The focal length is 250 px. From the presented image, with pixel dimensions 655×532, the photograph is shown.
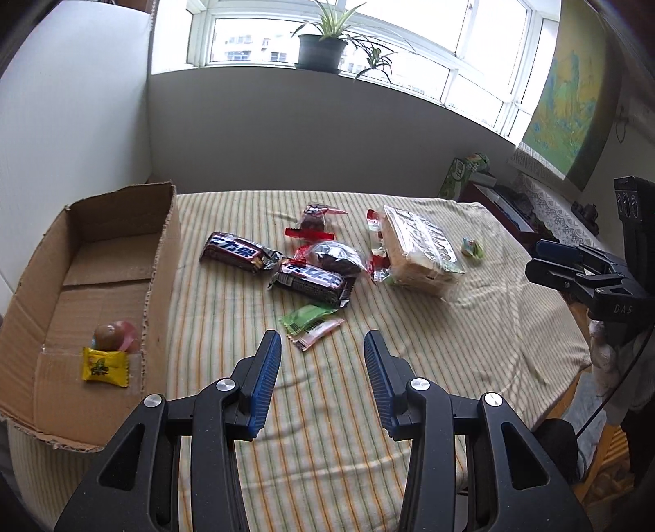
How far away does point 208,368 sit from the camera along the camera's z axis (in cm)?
16.9

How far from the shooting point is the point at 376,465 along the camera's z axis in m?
0.14

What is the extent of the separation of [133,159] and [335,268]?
625 millimetres

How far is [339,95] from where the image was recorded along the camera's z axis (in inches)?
24.49

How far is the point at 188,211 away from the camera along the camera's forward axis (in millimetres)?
297

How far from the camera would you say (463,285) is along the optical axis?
0.977 ft

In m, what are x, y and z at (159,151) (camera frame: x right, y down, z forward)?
(-0.499, -0.370, 0.589)

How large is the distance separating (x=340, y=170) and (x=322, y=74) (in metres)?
0.34

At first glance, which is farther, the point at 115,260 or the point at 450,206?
the point at 450,206

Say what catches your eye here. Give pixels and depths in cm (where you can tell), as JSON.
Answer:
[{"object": "yellow candy", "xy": [105, 365]}, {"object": "green packet", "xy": [309, 320], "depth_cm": 21.6}, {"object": "round brown sweet", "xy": [107, 334]}, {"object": "potted plant", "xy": [324, 51]}, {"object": "cardboard box", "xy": [160, 262], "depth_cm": 16.2}]

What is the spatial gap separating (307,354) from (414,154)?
0.89 m

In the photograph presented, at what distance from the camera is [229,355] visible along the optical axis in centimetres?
18.2

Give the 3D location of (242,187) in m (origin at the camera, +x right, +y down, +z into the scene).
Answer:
(-0.267, -0.279, 0.774)

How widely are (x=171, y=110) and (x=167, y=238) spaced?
0.62 m

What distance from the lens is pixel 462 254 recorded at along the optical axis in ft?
1.14

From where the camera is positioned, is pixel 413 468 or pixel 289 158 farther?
pixel 289 158

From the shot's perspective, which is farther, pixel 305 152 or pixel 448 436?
pixel 305 152

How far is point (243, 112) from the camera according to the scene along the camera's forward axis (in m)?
0.59
